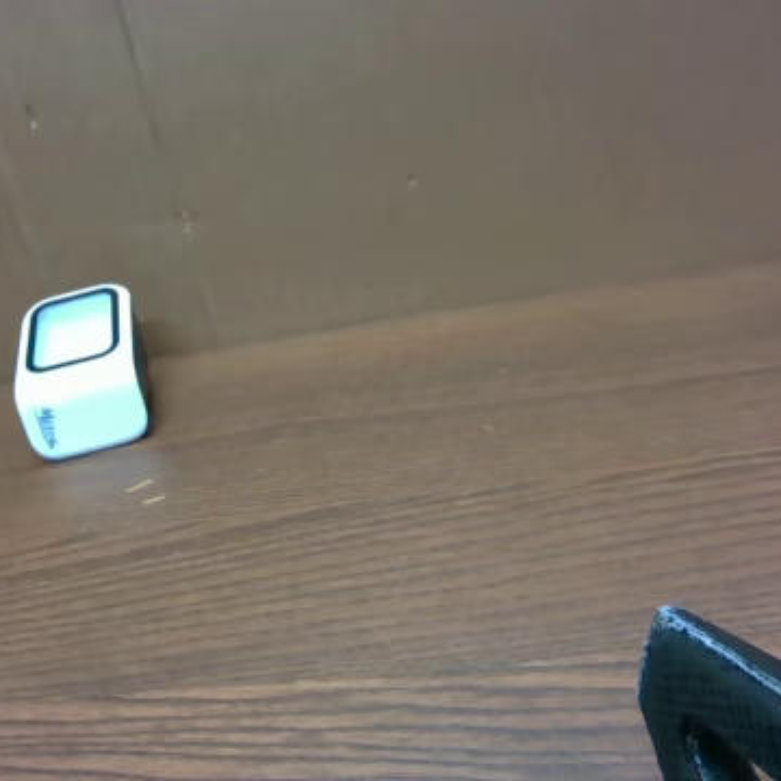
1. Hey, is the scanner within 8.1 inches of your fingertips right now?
nope
